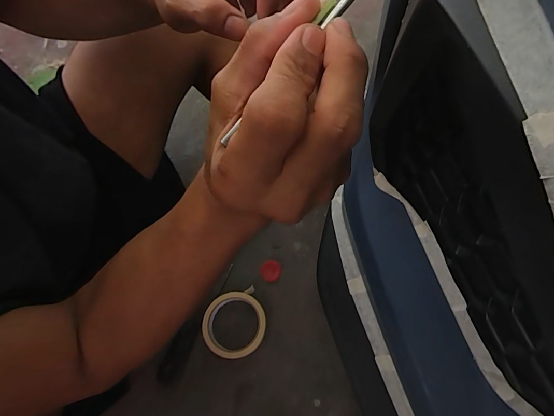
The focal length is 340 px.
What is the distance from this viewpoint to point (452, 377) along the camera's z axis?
273mm

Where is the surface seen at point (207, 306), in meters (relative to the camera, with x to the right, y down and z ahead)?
(-0.110, 0.158, 0.549)

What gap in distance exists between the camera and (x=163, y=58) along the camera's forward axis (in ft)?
1.444

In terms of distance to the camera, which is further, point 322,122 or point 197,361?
point 197,361

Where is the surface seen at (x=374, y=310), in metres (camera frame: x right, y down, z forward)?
(0.100, 0.105, 0.335)

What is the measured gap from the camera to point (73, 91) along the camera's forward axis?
0.451m

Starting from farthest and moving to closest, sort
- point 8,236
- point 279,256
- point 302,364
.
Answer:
point 279,256
point 302,364
point 8,236

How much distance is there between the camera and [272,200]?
0.154m

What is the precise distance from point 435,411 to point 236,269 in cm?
36.8

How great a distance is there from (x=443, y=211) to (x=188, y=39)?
1.220 ft

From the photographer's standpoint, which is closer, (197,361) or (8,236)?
(8,236)

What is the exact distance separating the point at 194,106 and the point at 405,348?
2.039 feet

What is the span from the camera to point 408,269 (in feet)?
1.007

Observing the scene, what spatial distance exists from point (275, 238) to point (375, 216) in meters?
0.293

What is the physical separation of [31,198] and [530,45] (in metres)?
0.369

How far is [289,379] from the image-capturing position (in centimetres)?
52.5

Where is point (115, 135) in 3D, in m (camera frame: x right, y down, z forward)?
(-0.209, -0.095, 0.458)

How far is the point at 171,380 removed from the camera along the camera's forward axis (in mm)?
504

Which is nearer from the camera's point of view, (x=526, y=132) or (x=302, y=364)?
(x=526, y=132)

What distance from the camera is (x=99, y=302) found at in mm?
267

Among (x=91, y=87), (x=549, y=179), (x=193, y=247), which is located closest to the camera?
(x=549, y=179)

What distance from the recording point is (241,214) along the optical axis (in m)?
0.225

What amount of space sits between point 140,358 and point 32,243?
13.9cm
